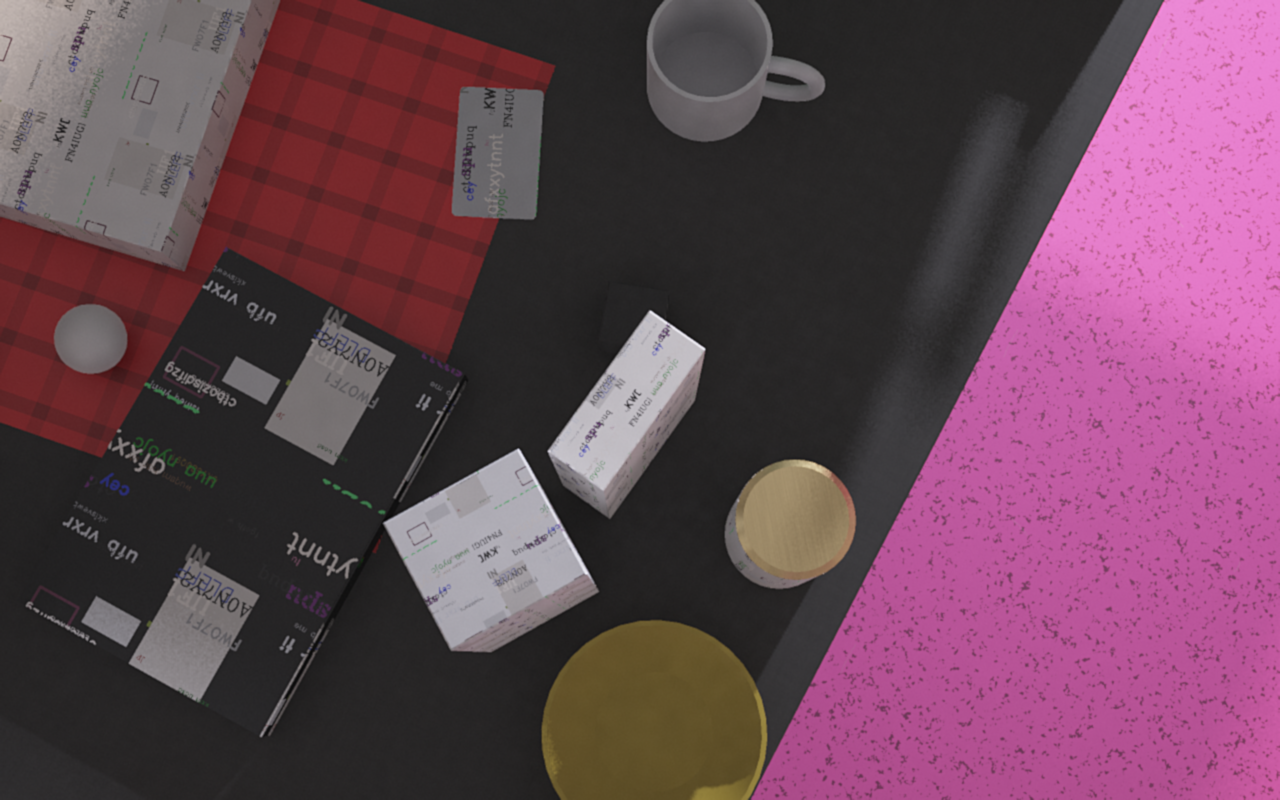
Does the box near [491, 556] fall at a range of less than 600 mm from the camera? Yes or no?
no
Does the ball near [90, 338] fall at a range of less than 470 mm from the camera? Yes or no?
no
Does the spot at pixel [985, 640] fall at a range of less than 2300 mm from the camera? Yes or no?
yes
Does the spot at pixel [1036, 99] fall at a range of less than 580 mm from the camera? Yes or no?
no
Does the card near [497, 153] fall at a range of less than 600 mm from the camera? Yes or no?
no
